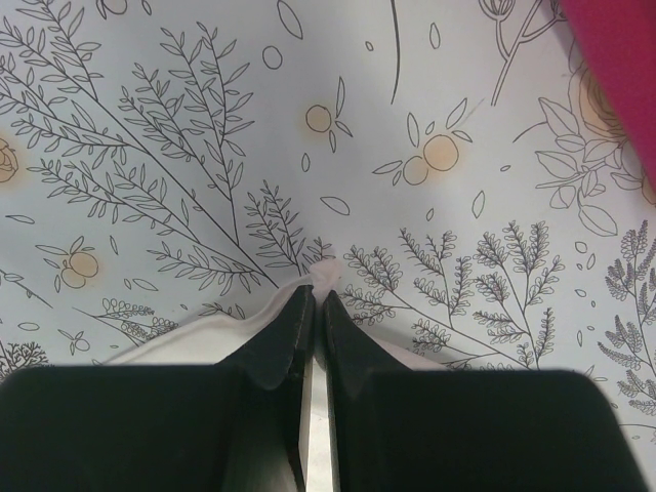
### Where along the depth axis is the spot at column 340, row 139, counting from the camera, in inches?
The depth is 5.1 in.

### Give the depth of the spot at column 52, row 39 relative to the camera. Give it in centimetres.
Its depth is about 11.3 cm.

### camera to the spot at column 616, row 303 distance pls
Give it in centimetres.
The depth is 16.5 cm.

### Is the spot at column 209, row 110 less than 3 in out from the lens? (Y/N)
N

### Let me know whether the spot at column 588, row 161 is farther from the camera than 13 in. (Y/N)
N

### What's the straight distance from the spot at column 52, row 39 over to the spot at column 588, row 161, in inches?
Straight line: 6.8 in.

